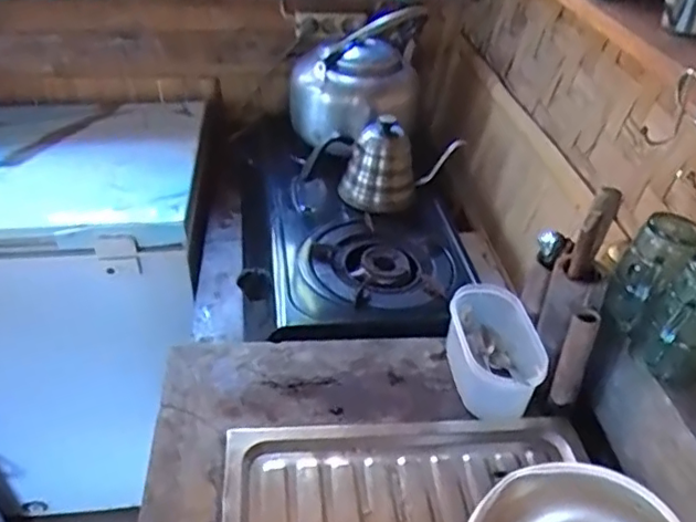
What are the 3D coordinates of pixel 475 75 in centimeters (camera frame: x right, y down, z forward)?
(28.1, -40.8, 138.3)

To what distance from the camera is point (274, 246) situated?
106.2 centimetres

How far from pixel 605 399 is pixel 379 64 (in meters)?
0.79

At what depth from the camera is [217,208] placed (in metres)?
1.28

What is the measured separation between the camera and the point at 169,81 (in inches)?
58.83

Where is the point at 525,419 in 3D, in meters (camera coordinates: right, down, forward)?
(0.211, 0.188, 0.746)

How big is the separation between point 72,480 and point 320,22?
122.6 cm

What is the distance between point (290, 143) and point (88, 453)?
87.8cm

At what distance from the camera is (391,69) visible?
120.5 cm

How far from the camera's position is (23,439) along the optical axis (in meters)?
1.43

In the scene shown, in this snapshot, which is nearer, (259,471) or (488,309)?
(259,471)

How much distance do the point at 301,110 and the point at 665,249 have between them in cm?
76.9

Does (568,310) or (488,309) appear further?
(488,309)

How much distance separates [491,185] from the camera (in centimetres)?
124.4

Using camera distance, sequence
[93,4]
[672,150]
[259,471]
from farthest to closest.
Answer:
[93,4] → [672,150] → [259,471]

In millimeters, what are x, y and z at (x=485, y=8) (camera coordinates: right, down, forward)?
(299, -549, 1364)

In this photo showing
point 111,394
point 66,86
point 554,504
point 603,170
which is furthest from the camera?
point 66,86

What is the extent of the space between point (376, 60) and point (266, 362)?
0.70 meters

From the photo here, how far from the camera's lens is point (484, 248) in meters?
1.17

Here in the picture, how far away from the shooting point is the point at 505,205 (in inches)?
45.77

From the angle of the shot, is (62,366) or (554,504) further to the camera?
(62,366)

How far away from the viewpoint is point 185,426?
28.16 inches

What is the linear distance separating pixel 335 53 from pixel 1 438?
111.7 cm
